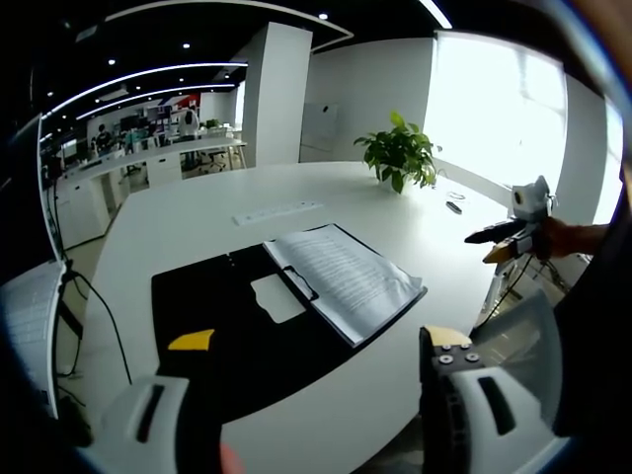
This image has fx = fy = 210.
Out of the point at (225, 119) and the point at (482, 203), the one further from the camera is the point at (225, 119).
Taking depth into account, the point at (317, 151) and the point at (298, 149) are 60 centimetres apart.
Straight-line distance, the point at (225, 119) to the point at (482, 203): 770 centimetres.
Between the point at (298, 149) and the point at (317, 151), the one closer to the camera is the point at (298, 149).
